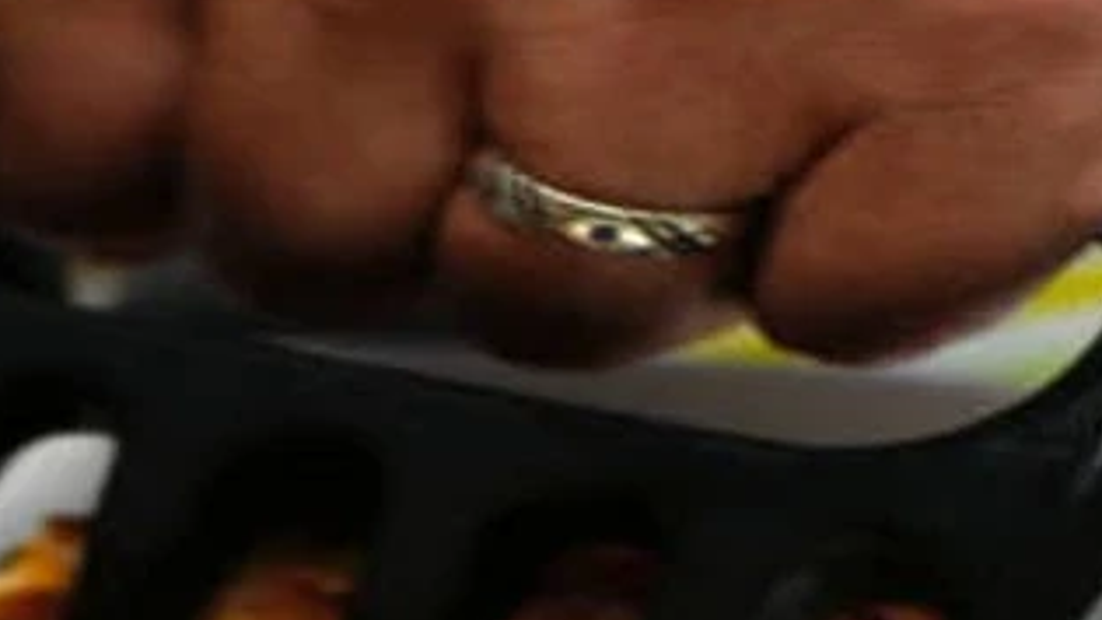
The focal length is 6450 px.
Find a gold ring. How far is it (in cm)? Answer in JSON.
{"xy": [599, 215], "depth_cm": 49.1}
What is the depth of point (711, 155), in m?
0.486
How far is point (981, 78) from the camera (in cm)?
47.4
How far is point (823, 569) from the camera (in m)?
0.460
